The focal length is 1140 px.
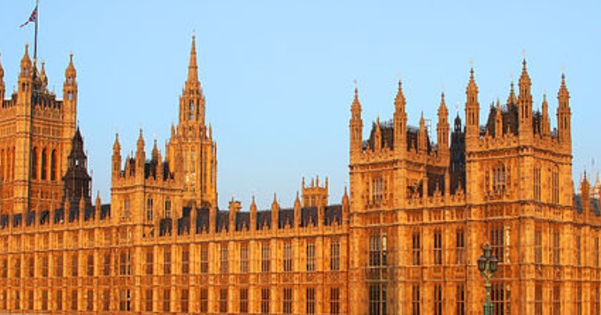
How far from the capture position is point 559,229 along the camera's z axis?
72294 millimetres

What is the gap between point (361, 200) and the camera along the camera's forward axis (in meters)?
79.2

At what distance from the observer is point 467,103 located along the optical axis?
241 ft

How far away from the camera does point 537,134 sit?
70.5 metres

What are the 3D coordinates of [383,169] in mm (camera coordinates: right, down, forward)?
(5717, 824, 77817)

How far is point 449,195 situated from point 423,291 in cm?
661

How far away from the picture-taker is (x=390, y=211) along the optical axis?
76807mm

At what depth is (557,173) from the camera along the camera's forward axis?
72463mm

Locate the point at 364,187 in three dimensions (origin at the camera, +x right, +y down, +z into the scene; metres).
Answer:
(4.46, 2.07, 79.21)

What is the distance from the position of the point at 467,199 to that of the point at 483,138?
13.2 ft

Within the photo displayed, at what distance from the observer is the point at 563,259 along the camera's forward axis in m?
72.3

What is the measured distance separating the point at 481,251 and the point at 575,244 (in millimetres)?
7699

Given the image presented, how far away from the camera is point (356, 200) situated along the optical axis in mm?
79441

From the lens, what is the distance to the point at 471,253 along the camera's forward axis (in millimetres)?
71366

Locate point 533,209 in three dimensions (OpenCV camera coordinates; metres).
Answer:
(14.33, 3.19, 69.47)

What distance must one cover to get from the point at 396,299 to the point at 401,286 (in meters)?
0.95

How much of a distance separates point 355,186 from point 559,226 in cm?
1490

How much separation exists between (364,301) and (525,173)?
16500mm
